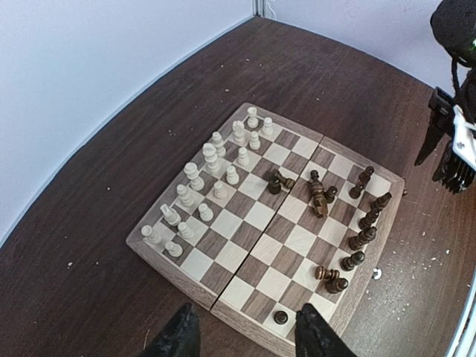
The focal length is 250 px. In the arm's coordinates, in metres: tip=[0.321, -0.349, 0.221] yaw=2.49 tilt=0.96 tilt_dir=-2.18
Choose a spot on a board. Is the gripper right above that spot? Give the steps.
Board: pixel (247, 265)
Spot straight below the gripper: (257, 318)
Offset right in the image ≈ -0.011 m
Offset up in the image ≈ 0.061 m
Image right, in the arm's axes = (cos(yaw), sin(yaw)) = (cos(2.49), sin(2.49)) = (-0.795, 0.606)
Image up, in the arm's axes = (-sin(yaw), cos(yaw)) = (-0.606, -0.795)
Move = offset right × image right + offset up × image up = -0.011 × (-0.795, 0.606) + 0.061 × (-0.606, -0.795) = (-0.028, -0.055) m
New position = tip + move = (0.321, -0.349) + (-0.028, -0.055) = (0.293, -0.404) m
Distance to move = √((-0.028)² + (-0.055)²) = 0.062 m
Lined up (within 0.02 m)? 0.062 ≥ 0.02, so no
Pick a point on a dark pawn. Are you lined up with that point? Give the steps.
Dark pawn: pixel (338, 285)
Spot straight below the gripper: (257, 318)
Offset right in the image ≈ 0.086 m
Offset up in the image ≈ 0.030 m
Image right, in the arm's axes = (cos(yaw), sin(yaw)) = (cos(2.49), sin(2.49)) = (-0.795, 0.606)
Image up, in the arm's axes = (-sin(yaw), cos(yaw)) = (-0.606, -0.795)
Move = offset right × image right + offset up × image up = 0.086 × (-0.795, 0.606) + 0.030 × (-0.606, -0.795) = (-0.087, 0.028) m
New position = tip + move = (0.321, -0.349) + (-0.087, 0.028) = (0.234, -0.321) m
Distance to move = √((-0.087)² + 0.028²) = 0.091 m
Lined up (within 0.02 m)? 0.091 ≥ 0.02, so no
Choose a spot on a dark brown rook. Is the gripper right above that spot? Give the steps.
Dark brown rook: pixel (367, 234)
Spot straight below the gripper: (257, 318)
Offset right in the image ≈ 0.117 m
Offset up in the image ≈ 0.077 m
Image right, in the arm's axes = (cos(yaw), sin(yaw)) = (cos(2.49), sin(2.49)) = (-0.795, 0.606)
Image up, in the arm's axes = (-sin(yaw), cos(yaw)) = (-0.606, -0.795)
Move = offset right × image right + offset up × image up = 0.117 × (-0.795, 0.606) + 0.077 × (-0.606, -0.795) = (-0.140, 0.010) m
New position = tip + move = (0.321, -0.349) + (-0.140, 0.010) = (0.181, -0.339) m
Distance to move = √((-0.140)² + 0.010²) = 0.140 m
Lined up (within 0.02 m)? 0.140 ≥ 0.02, so no
